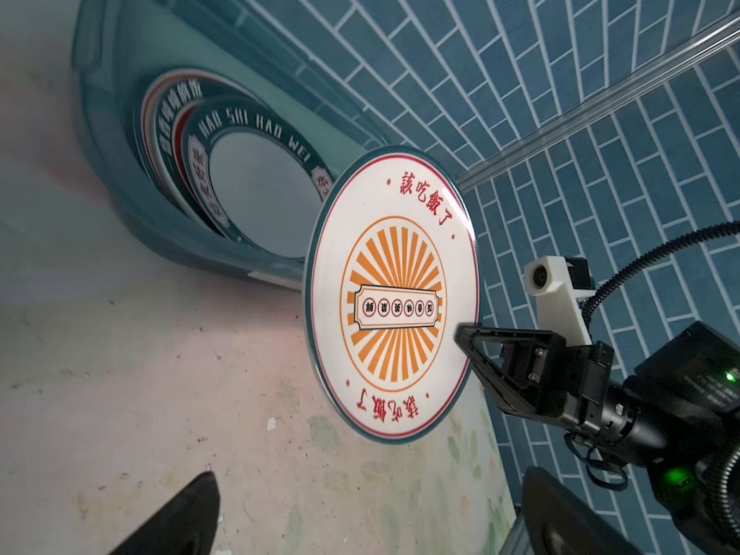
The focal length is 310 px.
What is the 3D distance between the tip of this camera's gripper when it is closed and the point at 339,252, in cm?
9.9

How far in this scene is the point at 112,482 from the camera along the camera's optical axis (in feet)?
0.60

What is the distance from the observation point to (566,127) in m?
0.69

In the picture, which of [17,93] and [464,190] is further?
[464,190]

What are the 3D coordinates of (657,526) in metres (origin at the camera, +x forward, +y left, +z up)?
(0.533, -0.524, -0.423)

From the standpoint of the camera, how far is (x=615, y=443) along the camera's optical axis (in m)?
0.24

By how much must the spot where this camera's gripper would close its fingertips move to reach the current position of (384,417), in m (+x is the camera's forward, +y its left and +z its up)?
(0.094, -0.008, -0.024)

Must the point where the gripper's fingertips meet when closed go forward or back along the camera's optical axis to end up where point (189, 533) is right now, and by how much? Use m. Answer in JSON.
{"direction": "back", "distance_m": 0.018}

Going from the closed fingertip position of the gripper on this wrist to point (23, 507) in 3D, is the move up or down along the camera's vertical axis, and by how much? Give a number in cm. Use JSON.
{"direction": "down", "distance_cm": 5.6}

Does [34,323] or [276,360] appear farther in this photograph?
[276,360]

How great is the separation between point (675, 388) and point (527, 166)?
616 mm

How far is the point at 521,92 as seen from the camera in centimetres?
59.7

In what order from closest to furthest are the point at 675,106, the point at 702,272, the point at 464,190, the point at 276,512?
the point at 276,512, the point at 702,272, the point at 675,106, the point at 464,190

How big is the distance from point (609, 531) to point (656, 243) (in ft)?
2.39

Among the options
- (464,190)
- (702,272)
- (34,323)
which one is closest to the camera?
(34,323)

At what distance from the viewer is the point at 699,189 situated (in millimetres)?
564

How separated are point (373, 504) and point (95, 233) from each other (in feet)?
1.16

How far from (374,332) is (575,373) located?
160mm

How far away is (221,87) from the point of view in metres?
0.31

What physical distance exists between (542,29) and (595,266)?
41.8 centimetres

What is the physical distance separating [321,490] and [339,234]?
0.836ft

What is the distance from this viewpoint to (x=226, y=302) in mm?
280

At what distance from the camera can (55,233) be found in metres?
0.20

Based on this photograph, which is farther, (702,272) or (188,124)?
(702,272)

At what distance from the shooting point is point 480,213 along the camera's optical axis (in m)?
0.80

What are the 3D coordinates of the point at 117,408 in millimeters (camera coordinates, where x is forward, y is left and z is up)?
(198, 165, -80)

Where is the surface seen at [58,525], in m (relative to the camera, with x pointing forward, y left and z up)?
(0.162, 0.171, -0.127)
